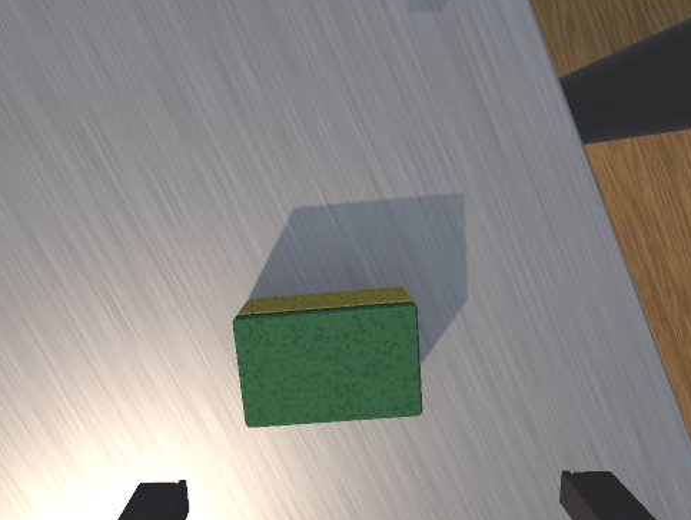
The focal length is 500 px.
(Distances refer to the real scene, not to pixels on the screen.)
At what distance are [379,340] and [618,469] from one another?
17.2cm

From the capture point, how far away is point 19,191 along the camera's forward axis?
25.5 cm

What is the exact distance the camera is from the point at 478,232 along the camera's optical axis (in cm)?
26.6

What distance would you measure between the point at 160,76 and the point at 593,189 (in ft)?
0.739

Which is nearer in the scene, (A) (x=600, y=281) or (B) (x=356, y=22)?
(B) (x=356, y=22)

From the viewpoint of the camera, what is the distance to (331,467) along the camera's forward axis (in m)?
0.284

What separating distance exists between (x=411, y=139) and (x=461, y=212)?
45 mm

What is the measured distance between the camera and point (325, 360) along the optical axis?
23.2cm

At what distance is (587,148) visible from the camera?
1.067 metres

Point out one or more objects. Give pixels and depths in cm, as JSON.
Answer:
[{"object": "sponge", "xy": [329, 357], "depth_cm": 23.2}]

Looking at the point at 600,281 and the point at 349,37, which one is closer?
the point at 349,37

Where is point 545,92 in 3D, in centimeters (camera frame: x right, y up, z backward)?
(9.8, 8.2, -25.6)

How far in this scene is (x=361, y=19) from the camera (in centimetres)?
24.8

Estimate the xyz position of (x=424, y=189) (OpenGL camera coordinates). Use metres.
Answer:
(0.040, 0.036, -0.262)

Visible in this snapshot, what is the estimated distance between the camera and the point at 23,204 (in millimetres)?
256

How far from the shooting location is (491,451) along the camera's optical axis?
0.285 m

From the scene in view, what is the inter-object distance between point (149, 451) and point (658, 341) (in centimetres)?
117.5
